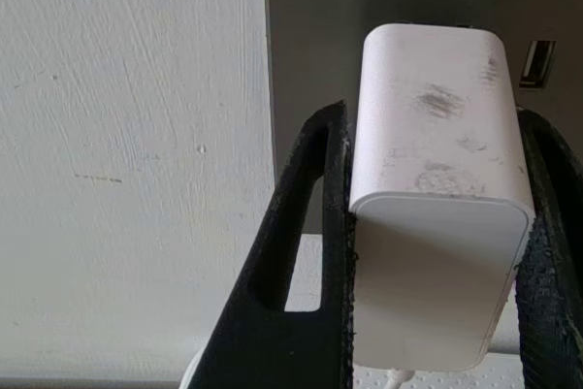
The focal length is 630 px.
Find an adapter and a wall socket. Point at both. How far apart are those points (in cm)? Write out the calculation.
Adapter: pixel (434, 131), depth ~ 10.7 cm
Wall socket: pixel (575, 16), depth ~ 13.5 cm
Gap in the image plane ~ 4.2 cm
Depth gap = 13.5 - 10.7 = 2.8 cm
Distance = sqrt(gap in the image plane**2 + depth gap**2) = sqrt(4.2**2 + 2.8**2) = 5.0 cm
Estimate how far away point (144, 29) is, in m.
0.147
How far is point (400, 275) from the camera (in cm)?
11.4
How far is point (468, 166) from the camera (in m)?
0.102
